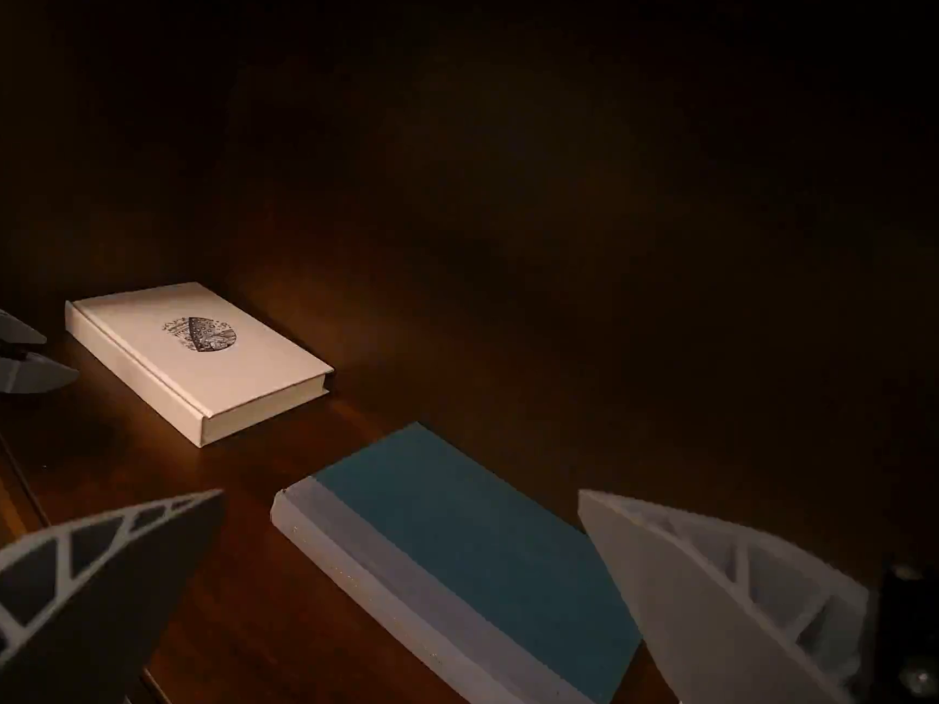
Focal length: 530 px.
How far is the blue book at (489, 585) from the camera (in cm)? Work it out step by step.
Physical size ≈ 23.8 cm
Endpoints: (344, 459), (613, 693)
Size in pixels = sqrt((613 - 344)^2 + (693 - 459)^2) = 357 px
Depth = focal length * physical size / size in pixels = 530 * 23.8 / 357 = 35.3 cm
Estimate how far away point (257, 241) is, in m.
0.576
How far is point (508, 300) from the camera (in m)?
0.401
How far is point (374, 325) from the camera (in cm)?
49.2
